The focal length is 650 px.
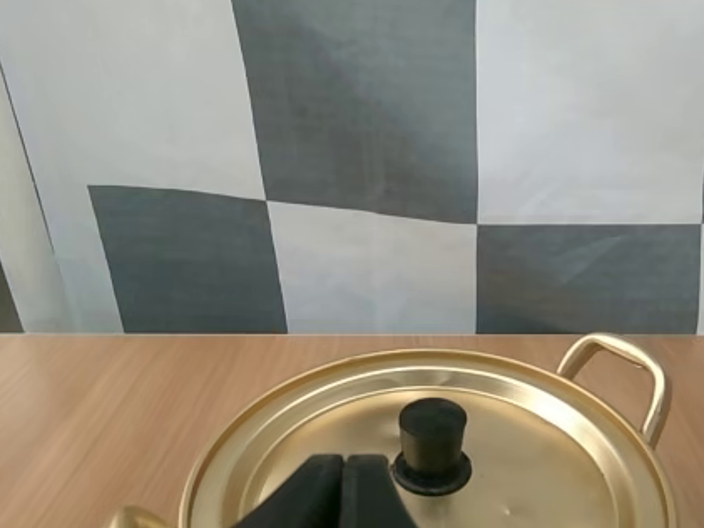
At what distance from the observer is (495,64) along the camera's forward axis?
42.2 centimetres

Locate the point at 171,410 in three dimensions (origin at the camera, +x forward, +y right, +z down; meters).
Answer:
(0.400, -0.109, 0.089)

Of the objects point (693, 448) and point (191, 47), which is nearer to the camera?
point (693, 448)

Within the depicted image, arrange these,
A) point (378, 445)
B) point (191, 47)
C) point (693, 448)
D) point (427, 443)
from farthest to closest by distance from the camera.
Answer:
point (191, 47) → point (693, 448) → point (378, 445) → point (427, 443)

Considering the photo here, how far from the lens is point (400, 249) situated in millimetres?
467

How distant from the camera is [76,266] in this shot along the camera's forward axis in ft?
1.89

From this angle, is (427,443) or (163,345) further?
(163,345)

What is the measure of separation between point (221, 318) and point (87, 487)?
223 mm

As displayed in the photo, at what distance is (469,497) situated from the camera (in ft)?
0.71

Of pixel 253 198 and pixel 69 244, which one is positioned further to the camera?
pixel 69 244

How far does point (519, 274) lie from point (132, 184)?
0.30 meters

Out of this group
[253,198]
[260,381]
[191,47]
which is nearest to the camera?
[260,381]

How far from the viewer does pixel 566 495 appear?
21.7cm

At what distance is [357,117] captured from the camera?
1.461 feet

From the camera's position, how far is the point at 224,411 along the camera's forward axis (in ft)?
1.29

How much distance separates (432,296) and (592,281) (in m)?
0.11

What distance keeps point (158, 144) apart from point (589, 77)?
30.8 centimetres

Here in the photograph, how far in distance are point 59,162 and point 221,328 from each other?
17.9 cm

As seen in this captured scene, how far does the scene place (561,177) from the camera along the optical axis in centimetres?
43.0

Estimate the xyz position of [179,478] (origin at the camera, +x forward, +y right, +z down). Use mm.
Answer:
(342, -90, 113)

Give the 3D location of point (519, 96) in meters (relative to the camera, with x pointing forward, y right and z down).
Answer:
(0.423, 0.109, -0.109)

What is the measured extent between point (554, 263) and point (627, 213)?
60mm

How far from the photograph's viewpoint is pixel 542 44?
0.41 metres
